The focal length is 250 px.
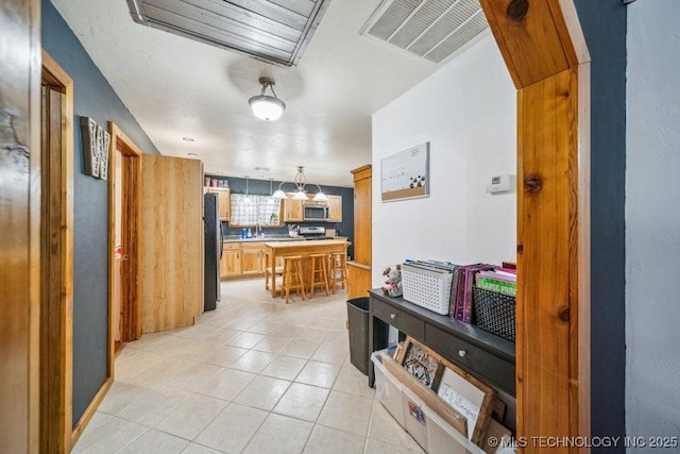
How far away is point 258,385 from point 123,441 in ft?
2.64

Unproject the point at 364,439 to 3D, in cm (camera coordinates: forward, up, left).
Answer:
(146, -126, -15)

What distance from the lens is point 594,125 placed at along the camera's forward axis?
2.46 feet

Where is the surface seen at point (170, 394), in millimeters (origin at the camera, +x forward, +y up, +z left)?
(1827, -1246, 1258)

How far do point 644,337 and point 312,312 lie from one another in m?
3.22

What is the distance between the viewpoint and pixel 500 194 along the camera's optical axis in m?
1.41

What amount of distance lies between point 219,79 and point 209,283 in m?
2.80

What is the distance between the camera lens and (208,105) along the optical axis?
239 cm

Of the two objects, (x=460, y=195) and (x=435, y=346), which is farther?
(x=460, y=195)

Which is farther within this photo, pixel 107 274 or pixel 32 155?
pixel 107 274

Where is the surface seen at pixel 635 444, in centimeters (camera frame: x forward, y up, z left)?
(93, -82, -112)

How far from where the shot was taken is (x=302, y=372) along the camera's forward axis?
7.00ft

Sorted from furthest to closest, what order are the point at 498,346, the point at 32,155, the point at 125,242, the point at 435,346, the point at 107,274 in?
1. the point at 125,242
2. the point at 107,274
3. the point at 435,346
4. the point at 498,346
5. the point at 32,155

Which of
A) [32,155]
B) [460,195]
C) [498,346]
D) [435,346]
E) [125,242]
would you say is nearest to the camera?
[32,155]

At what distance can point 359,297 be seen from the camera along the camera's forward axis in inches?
105

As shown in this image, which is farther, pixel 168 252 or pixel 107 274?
pixel 168 252

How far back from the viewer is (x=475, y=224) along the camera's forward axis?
154 cm

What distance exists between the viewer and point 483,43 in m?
1.49

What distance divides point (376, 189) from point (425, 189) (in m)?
0.66

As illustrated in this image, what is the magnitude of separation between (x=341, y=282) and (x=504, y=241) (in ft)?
12.8

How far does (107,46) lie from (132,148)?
3.84ft

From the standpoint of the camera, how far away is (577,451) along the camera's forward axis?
2.19 feet

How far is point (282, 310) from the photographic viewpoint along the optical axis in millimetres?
3668
